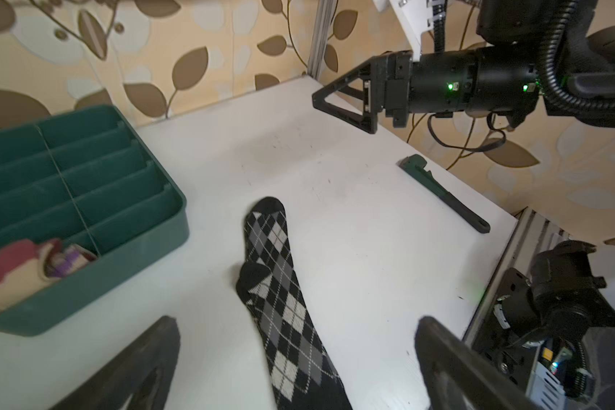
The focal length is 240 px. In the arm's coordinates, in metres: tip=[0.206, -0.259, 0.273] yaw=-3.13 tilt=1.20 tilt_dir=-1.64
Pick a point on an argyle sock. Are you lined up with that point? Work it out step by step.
Argyle sock: at (307, 383)
Going straight down, the gripper lands at: (254, 394)
Offset right in the picture ≈ 0.063 m
Offset up in the picture ≈ 0.010 m
Picture right, in the arm's axes = (cos(yaw), sin(yaw)) = (cos(-3.13), sin(-3.13)) = (-1.000, -0.012)
Picture up, in the arm's axes = (-sin(yaw), cos(yaw)) = (0.012, -1.000)
Move = offset right × picture right + offset up × picture up = 0.063 × (-1.000, -0.012) + 0.010 × (0.012, -1.000) = (-0.063, -0.011) m
New position = tip + move = (0.206, -0.259) + (-0.063, -0.011) = (0.143, -0.270) m
Distance to move = √((-0.063)² + (-0.011)²) = 0.064 m
Lined up (within 0.02 m)? 0.064 ≥ 0.02, so no
